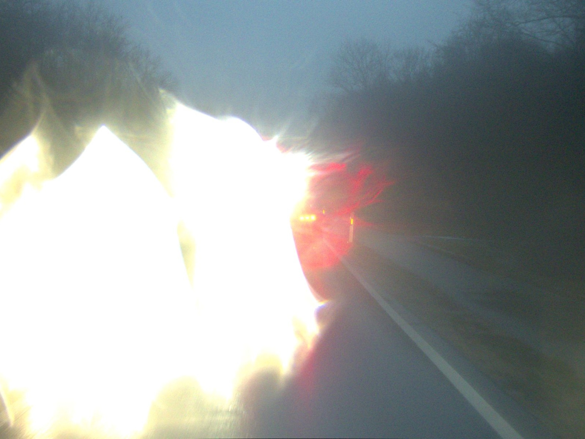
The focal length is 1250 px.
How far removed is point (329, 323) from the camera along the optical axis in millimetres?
23848

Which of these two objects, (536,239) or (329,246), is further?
(329,246)

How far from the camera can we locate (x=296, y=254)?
23816 millimetres

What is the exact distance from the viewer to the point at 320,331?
23.7 m

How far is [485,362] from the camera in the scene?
12285 mm

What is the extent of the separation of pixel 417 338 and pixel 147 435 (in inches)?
262

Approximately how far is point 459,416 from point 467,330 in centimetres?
686

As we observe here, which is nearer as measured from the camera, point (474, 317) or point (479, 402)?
point (479, 402)

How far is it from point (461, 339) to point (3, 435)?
701cm

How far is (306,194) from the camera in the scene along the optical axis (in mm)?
23936

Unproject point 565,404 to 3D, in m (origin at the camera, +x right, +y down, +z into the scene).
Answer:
(2.08, 1.40, 9.54)

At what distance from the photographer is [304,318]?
23.7 metres

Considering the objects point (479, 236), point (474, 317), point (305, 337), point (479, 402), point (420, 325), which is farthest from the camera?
point (479, 236)

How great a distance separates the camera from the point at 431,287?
22.3m

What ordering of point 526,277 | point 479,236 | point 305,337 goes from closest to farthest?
point 526,277
point 305,337
point 479,236

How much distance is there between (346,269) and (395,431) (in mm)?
15445

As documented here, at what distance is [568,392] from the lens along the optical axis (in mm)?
10471

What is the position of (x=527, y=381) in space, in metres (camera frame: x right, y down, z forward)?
(2.08, 1.43, 11.10)

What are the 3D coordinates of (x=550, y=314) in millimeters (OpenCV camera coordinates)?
(1847, 674, 8947)

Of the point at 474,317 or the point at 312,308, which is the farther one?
the point at 312,308

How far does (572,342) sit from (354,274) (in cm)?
1489

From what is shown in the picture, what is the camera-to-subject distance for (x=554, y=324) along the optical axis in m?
8.89

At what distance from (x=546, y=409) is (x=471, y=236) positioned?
163 ft
